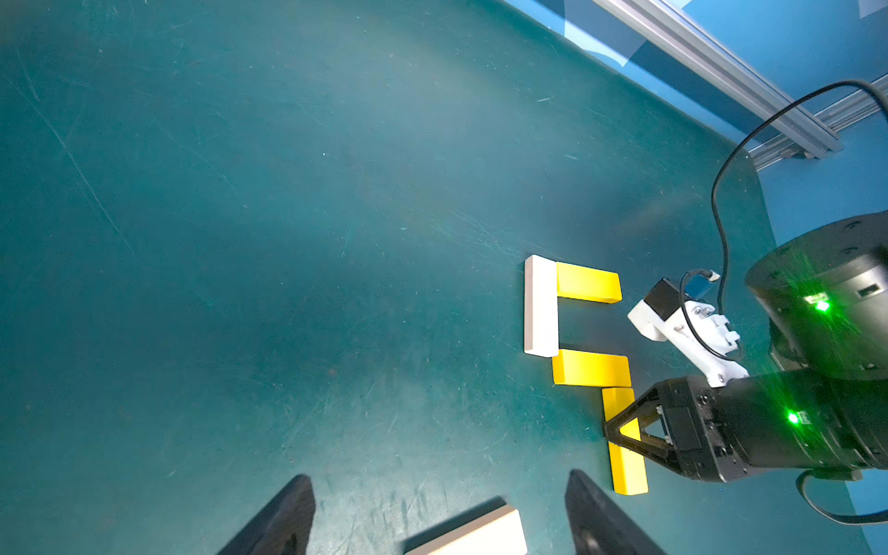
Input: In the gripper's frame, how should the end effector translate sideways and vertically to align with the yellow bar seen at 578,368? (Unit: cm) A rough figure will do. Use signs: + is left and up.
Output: (-12, -10)
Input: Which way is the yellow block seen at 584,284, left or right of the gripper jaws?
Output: right
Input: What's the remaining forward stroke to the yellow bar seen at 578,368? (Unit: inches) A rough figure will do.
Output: 6
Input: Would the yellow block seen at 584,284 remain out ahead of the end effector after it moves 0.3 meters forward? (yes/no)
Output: no
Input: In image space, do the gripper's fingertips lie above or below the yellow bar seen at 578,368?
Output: below
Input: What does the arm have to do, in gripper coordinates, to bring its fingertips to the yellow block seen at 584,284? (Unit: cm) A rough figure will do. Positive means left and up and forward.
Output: (-14, -5, 21)
